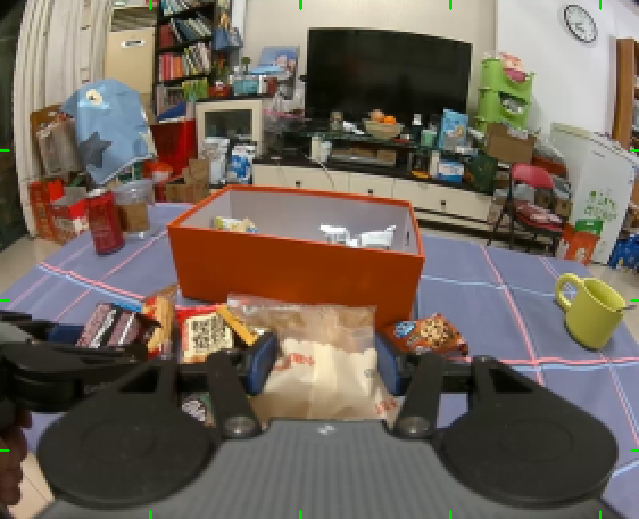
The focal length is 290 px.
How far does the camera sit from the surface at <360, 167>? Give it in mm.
~1542 mm.
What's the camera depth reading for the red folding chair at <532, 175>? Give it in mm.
~1200 mm.
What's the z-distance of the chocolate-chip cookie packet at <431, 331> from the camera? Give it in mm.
~285 mm.
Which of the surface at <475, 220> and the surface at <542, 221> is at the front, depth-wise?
The surface at <542, 221>.
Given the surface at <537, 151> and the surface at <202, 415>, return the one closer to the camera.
The surface at <202, 415>.
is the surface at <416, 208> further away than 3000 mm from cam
Nope.
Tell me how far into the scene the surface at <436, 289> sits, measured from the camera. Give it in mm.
~401 mm.
